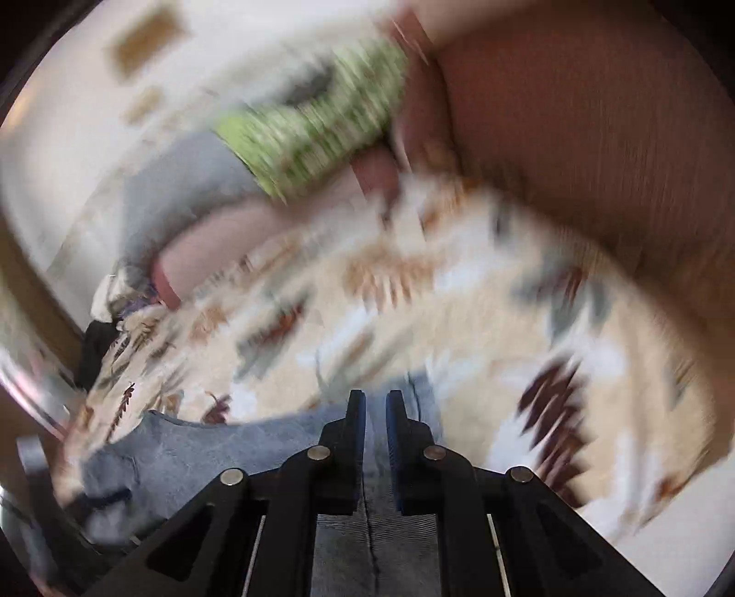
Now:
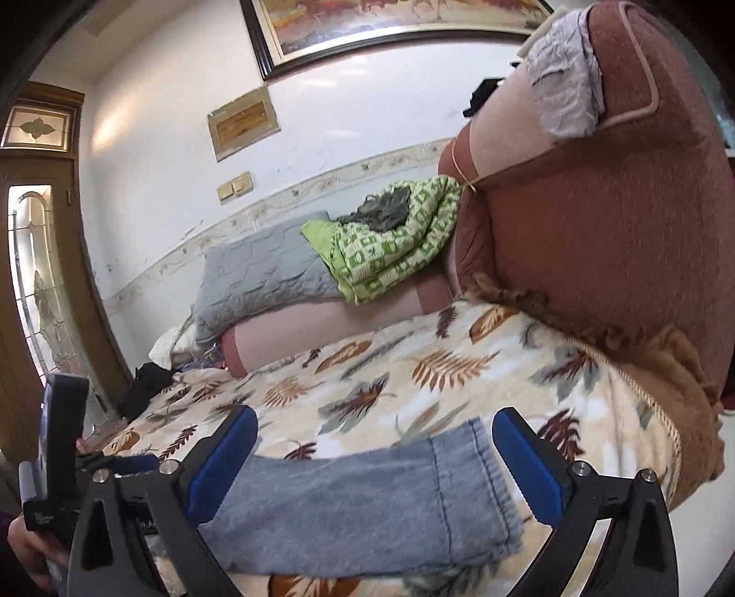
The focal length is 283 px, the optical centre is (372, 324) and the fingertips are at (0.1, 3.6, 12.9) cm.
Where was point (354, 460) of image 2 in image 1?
[261, 432]
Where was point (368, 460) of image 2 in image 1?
[276, 433]
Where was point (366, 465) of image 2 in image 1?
[272, 444]
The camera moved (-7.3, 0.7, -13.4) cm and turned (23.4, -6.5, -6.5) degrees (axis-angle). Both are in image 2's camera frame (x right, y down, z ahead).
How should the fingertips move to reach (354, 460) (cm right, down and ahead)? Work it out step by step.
Same point in image 1: (261, 432)
Lens distortion: large, but it has little effect on this depth
Without the rotation = (261, 432) rotated by (-23.4, 6.5, 6.5) degrees = (250, 572)
Shift in y = 572 − 460 = 112 px
Pixels from centre = 572 − 324 = 248 px
Depth = (focal length × move down − pixels from centre × move ahead) / shift = (283 × 0.7 − 248 × (-13.4)) / 112 = (198.1 − (-3323.2)) / 112 = 3521.3 / 112 = 31.4 cm
Right of the camera ≈ -2.2 cm
Down from the camera ≈ 16.5 cm
Offset = (right, down, depth) − fingertips = (-2.2, 16.5, 31.4) − (0.1, 3.6, 12.9) = (-2.3, 12.9, 18.5) cm
Would the fingertips close on that exact spot? no
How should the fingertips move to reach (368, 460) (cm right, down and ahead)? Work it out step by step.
Same point in image 1: (276, 433)
Lens distortion: small
Without the rotation = (276, 433) rotated by (-23.4, 6.5, 6.5) degrees = (267, 578)
Shift in y = 578 − 460 = 118 px
Pixels from centre = 578 − 324 = 254 px
Depth = (focal length × move down − pixels from centre × move ahead) / shift = (283 × 0.7 − 254 × (-13.4)) / 118 = (198.1 − (-3403.6)) / 118 = 3601.7 / 118 = 30.5 cm
Right of the camera ≈ -0.5 cm
Down from the camera ≈ 16.0 cm
Offset = (right, down, depth) − fingertips = (-0.5, 16.0, 30.5) − (0.1, 3.6, 12.9) = (-0.6, 12.4, 17.6) cm
Would the fingertips close on that exact spot? no
